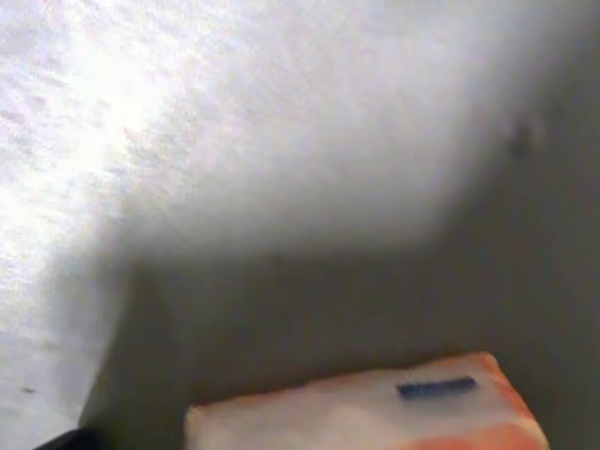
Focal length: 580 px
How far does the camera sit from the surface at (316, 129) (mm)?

84 mm or so.

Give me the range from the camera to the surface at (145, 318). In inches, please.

Maybe 3.6 in.

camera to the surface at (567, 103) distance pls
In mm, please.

Roughly 84 mm.

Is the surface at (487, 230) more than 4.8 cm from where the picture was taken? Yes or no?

Yes

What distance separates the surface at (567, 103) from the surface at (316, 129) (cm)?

roughly 3.8 cm

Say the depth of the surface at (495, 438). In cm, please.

7.2 cm from the camera.

